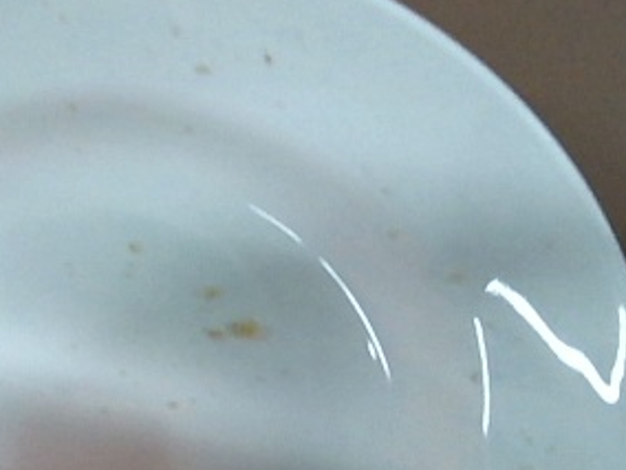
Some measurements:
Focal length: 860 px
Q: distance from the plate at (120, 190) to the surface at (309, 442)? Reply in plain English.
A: Looks like 2.9 inches.
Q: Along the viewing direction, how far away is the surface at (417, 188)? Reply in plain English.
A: That's 7.1 inches.
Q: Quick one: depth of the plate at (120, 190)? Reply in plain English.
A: Roughly 7.2 inches.
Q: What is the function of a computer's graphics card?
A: A graphics card processes and produces the images shown on a computer's display.
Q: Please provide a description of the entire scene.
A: A glossy white plate with a raised rim fills most of the view, resting against a brown background. Small brownish-yellow crumbs or food specks are scattered across it. Bright reflections of light appear on its right side, and a faint reddish tint is visible near the lower left.
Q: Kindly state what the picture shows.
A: The picture shows a close view of part of a shiny white plate with small brownish specks on it, against a brown background.
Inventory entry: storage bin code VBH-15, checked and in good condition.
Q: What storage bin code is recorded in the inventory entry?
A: The recorded storage bin code is VBH-15.
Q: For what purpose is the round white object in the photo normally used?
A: Serving or holding food.
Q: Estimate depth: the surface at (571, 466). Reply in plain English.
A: Looks like 7.7 inches.
